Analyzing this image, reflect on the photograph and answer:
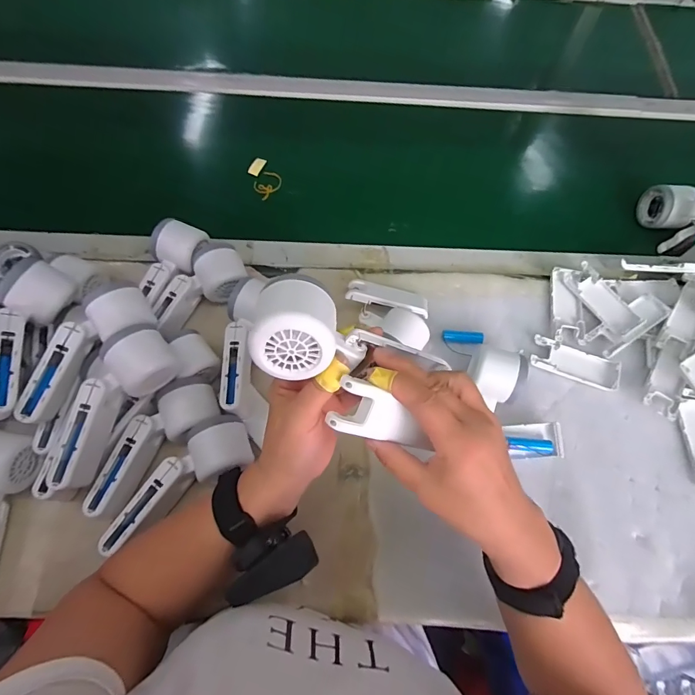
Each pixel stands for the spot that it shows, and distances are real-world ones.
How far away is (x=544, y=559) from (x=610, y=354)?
31.7 centimetres

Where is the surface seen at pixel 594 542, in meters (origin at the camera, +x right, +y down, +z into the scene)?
(0.261, 0.205, 0.433)

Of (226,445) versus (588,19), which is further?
(588,19)

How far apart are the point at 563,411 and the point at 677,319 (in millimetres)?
189

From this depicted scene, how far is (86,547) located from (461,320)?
48.3cm

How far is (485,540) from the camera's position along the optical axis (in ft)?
0.896

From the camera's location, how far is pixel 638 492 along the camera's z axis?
0.452 m

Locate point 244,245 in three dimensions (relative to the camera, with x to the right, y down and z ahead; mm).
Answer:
(-139, -138, 553)

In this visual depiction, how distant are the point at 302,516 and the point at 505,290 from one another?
1.240 feet

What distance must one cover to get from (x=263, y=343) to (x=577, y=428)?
0.397m

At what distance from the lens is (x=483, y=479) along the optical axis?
10.37 inches

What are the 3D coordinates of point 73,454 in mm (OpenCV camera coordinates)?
(-250, 97, 374)

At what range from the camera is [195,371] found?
44.1 cm

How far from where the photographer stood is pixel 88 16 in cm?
100.4

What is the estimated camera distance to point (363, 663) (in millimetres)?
277

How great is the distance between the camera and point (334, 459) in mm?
460

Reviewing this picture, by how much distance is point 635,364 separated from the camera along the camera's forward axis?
0.498 meters

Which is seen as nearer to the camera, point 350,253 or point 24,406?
point 24,406

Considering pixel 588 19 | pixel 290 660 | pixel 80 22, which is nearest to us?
pixel 290 660

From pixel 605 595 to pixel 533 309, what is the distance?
0.322 meters

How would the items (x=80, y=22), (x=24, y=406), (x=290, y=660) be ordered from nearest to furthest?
(x=290, y=660) → (x=24, y=406) → (x=80, y=22)

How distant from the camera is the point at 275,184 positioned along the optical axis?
605 mm

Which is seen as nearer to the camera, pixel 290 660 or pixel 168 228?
pixel 290 660
